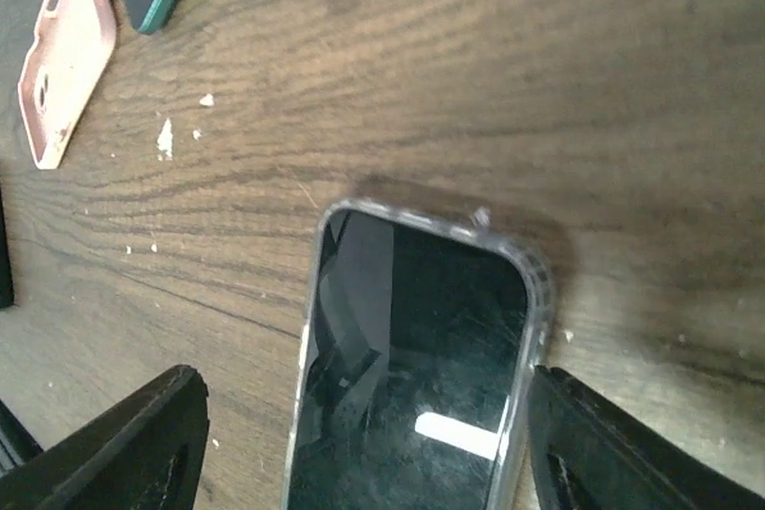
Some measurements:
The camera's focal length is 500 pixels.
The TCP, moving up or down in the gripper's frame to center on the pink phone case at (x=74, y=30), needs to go 1.8 in up.
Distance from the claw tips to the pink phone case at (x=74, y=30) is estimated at 12.5 in.
